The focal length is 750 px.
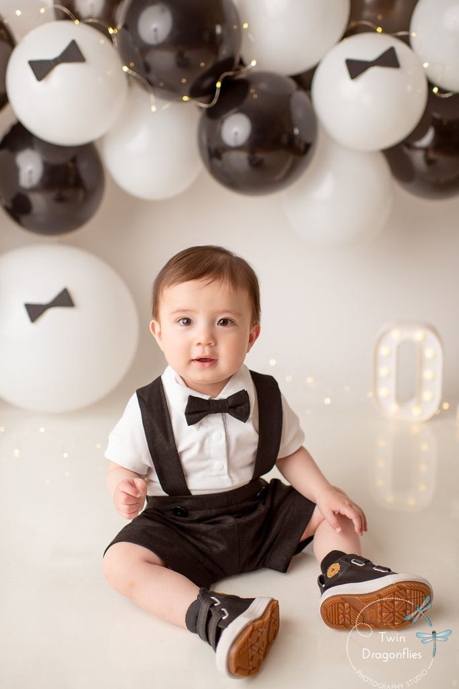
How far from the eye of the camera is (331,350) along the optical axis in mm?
2341

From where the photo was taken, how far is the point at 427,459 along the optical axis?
5.99ft

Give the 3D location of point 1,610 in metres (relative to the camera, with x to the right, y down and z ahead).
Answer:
(-0.37, 0.43, 1.22)

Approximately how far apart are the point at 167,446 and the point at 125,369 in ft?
2.58

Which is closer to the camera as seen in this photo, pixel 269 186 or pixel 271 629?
pixel 271 629

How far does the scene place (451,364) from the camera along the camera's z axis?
230 cm

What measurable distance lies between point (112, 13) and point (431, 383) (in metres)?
1.24

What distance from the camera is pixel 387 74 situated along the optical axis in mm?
1621

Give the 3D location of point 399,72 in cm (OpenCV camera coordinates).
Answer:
(37, -59, 163)

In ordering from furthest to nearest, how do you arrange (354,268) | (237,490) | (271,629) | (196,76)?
(354,268), (196,76), (237,490), (271,629)

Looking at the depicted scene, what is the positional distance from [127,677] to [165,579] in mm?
156

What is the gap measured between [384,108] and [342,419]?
85 cm

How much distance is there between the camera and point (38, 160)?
5.74 feet

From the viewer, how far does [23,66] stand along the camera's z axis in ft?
5.40

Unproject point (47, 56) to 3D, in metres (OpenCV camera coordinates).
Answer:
(-0.40, -0.62, 1.62)

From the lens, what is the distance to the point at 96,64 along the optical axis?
163 centimetres

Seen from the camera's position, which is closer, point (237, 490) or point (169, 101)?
point (237, 490)

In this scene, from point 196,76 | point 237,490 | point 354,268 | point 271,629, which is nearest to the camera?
point 271,629

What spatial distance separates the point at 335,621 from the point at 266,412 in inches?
14.6

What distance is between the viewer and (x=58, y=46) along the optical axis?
5.32ft

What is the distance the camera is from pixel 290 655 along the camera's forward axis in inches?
42.7

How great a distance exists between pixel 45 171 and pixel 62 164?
0.04m
